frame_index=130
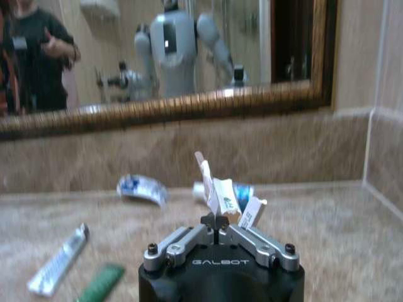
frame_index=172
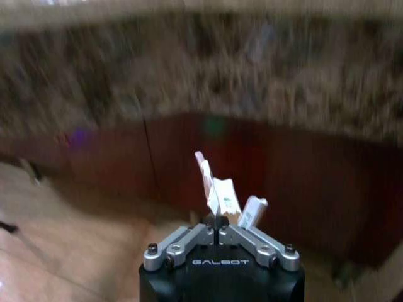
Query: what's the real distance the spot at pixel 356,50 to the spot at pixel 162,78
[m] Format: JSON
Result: {"estimate_m": 0.361}
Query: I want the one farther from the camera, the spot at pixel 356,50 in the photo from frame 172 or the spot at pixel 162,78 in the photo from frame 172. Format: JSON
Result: {"estimate": "spot at pixel 162,78 in the photo from frame 172"}
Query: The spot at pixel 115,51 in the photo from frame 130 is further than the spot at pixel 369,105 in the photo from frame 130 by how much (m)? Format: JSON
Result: {"estimate_m": 1.865}
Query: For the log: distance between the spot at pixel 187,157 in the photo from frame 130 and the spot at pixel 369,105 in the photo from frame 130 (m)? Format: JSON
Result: {"estimate_m": 0.411}
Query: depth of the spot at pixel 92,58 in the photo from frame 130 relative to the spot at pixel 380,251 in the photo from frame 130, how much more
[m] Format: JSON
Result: {"estimate_m": 1.863}
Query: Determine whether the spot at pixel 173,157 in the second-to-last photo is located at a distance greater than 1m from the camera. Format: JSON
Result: {"estimate": false}
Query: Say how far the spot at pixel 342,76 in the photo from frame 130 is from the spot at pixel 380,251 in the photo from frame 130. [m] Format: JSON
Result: {"estimate_m": 0.266}
